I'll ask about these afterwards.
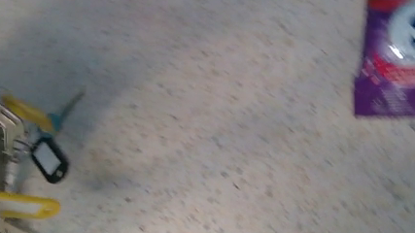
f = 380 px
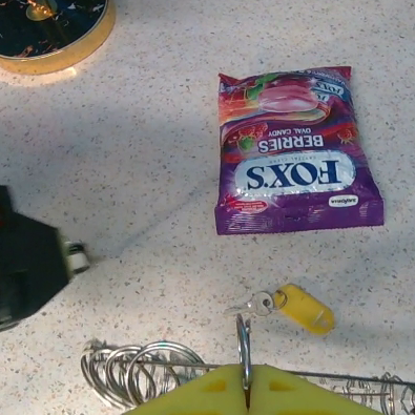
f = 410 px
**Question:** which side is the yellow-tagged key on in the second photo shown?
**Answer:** right

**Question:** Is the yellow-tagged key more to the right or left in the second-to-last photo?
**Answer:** left

